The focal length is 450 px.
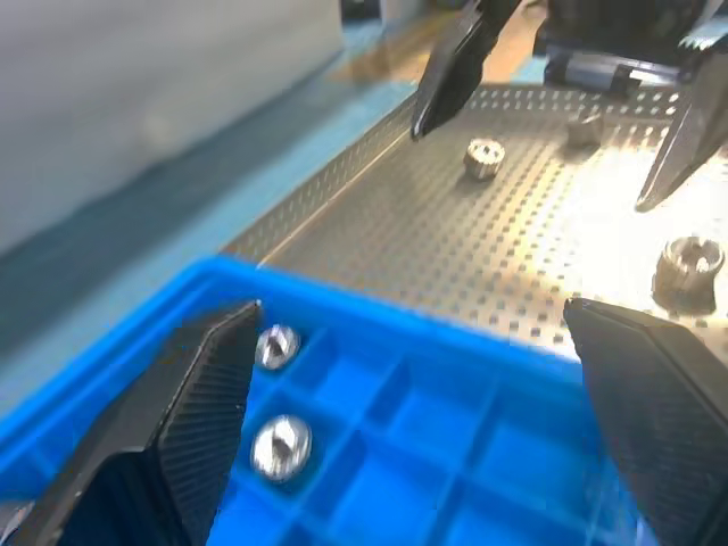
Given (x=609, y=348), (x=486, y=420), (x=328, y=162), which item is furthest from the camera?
(x=328, y=162)

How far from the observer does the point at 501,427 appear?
23.5 centimetres

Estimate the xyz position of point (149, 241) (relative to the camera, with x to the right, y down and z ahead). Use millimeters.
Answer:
(-233, -42, 484)

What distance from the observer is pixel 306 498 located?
0.200 metres

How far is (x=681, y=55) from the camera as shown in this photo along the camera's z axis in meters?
0.150

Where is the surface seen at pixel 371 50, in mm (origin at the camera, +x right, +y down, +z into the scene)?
(17, -451, 863)

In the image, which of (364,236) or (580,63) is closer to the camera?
(580,63)

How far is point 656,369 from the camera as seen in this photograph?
2.85 inches

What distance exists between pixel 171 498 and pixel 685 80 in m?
0.194

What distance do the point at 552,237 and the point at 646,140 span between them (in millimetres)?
184

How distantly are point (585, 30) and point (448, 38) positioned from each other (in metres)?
0.056

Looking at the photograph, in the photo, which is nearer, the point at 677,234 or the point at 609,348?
the point at 609,348

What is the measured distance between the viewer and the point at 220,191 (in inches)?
21.31

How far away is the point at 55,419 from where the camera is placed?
0.261m

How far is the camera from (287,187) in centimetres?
51.6

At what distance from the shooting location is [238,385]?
0.086 meters

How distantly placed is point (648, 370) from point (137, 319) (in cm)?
29.9

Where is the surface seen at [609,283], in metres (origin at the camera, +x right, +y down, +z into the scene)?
(0.173, 0.002, 0.310)

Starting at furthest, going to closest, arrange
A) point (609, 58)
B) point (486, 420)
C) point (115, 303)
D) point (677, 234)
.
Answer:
point (115, 303) > point (677, 234) > point (486, 420) > point (609, 58)

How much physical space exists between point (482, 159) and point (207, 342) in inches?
15.88

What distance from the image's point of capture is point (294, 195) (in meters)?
0.440

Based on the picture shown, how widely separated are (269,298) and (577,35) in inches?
9.06

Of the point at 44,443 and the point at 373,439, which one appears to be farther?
the point at 44,443
